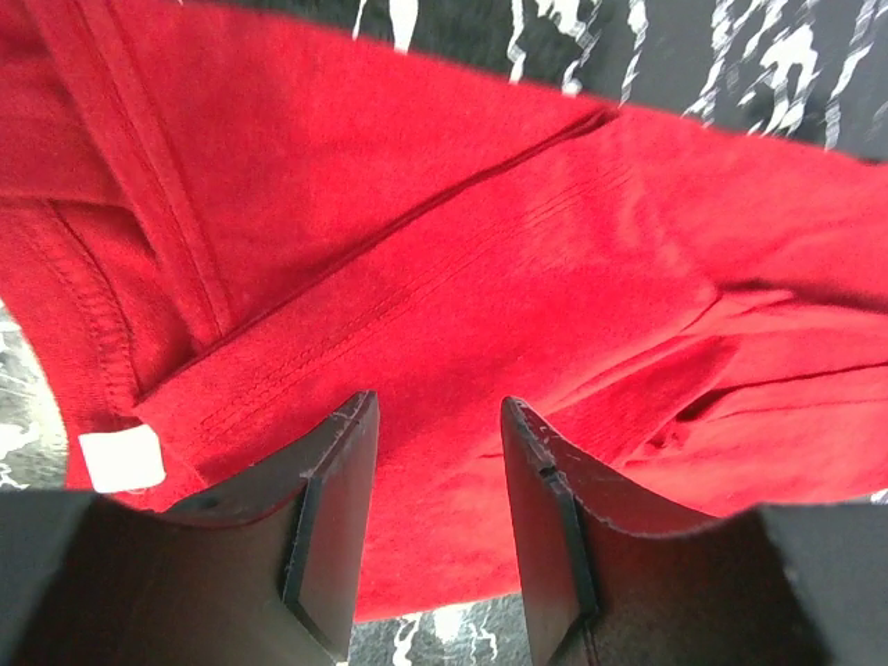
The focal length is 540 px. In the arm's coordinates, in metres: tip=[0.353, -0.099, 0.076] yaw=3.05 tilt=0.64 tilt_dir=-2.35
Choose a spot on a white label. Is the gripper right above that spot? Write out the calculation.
White label: at (120, 458)
Spot straight below the gripper: (385, 350)
Gap right in the image ≈ -0.086 m
Gap up in the image ≈ -0.027 m
Image right, in the arm's axes = (cos(yaw), sin(yaw)) = (cos(3.05), sin(3.05)) = (-0.996, 0.091)
Image up, in the arm's axes = (-sin(yaw), cos(yaw)) = (-0.091, -0.996)
Move = gap right * image right + gap up * image up = -0.086 * (-0.996, 0.091) + (-0.027) * (-0.091, -0.996) = (0.088, 0.019) m
New position = tip + move = (0.353, -0.099) + (0.088, 0.019) = (0.441, -0.080) m
Length of the move = sqrt(0.088^2 + 0.019^2) = 0.090 m
Lined up (within 0.02 m)? 0.090 >= 0.02, so no
